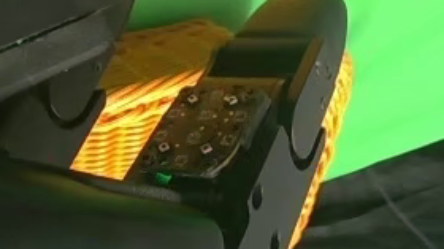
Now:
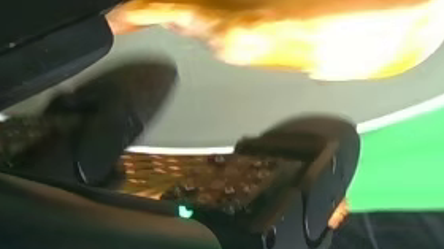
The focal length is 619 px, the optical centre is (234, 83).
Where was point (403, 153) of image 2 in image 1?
[393, 59]
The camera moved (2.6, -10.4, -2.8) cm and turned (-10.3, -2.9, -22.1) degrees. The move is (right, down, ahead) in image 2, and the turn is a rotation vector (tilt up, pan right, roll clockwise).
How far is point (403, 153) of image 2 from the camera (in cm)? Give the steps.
In image 1: (393, 59)
Lens distortion: small
Without the rotation = (393, 59) rotated by (10.3, 2.9, 22.1) degrees = (448, 18)
Shift in y = 18 - 153 = -135 px
Pixels from centre = 18 - 83 = -65 px
Depth = (focal length · move down - pixels from centre · move ahead) / shift = (619 · (-10.4) - (-65) · (-2.8)) / (-135) = (-6437.6 - 182) / (-135) = -6619.6 / (-135) = 49.0 cm
